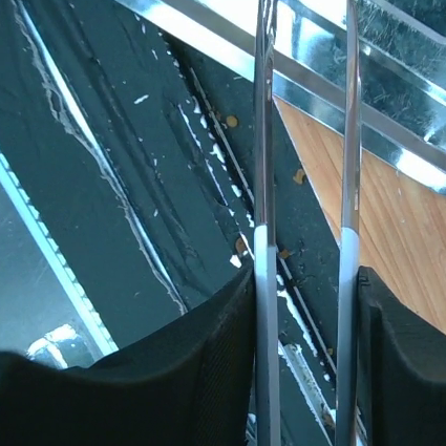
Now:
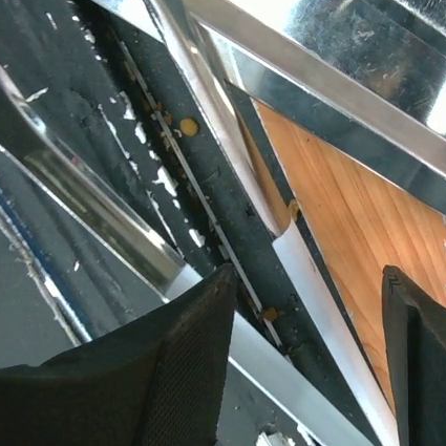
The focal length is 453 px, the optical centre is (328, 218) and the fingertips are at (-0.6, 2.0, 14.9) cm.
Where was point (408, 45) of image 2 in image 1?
[367, 64]
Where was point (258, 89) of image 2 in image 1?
[278, 90]
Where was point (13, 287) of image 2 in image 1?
[114, 226]
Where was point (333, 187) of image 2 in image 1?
[324, 154]
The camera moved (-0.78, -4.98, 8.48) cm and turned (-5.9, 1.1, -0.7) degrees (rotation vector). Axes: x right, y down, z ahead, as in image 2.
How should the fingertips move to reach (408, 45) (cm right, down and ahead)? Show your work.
Match in image 1: (367, 64)
Lens distortion: small
Corrected for the turn = (367, 64) rotated by (5.9, -1.1, 0.7) degrees = (362, 11)
Parallax in x = 362 − 408 = -46 px
Pixels from centre = 362 − 328 = 34 px
Depth = (focal length × move right − pixels from centre × move ahead) ÷ parallax = (453 × (-0.78) − 34 × 8.48) ÷ (-46) = (-353.34 − 288.32) ÷ (-46) = -641.66 ÷ (-46) = 13.9 cm
Right of the camera = (x − centre x) × depth ÷ focal length = (408 − 328) × 13.9 ÷ 453 = 2.5 cm
Down from the camera = (y − centre y) × depth ÷ focal length = (45 − 218) × 13.9 ÷ 453 = -5.3 cm
From the fingertips = (right, down, depth) − fingertips = (2.5, -5.3, 13.9) − (-0.6, 2.0, 14.9) = (3.1, -7.3, -1.0) cm
Is that point where the fingertips would close? no
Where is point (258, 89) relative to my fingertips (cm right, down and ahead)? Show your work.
Match in image 1: (278, 90)
Lens distortion: small
Corrected for the turn = (278, 90) rotated by (5.9, -1.1, 0.7) degrees = (269, 37)
Parallax in y = 37 − 89 = -52 px
Pixels from centre = 37 − 218 = -181 px
Depth = (focal length × move down − pixels from centre × move ahead) ÷ parallax = (453 × (-4.98) − (-181) × 8.48) ÷ (-52) = (-2255.94 − (-1534.88)) ÷ (-52) = -721.06 ÷ (-52) = 13.9 cm
Right of the camera = (x − centre x) × depth ÷ focal length = (258 − 328) × 13.9 ÷ 453 = -2.1 cm
Down from the camera = (y − centre y) × depth ÷ focal length = (89 − 218) × 13.9 ÷ 453 = -4.0 cm
From the fingertips = (right, down, depth) − fingertips = (-2.1, -4.0, 13.9) − (-0.6, 2.0, 14.9) = (-1.5, -6.0, -1.0) cm
Is that point where the fingertips would close? no
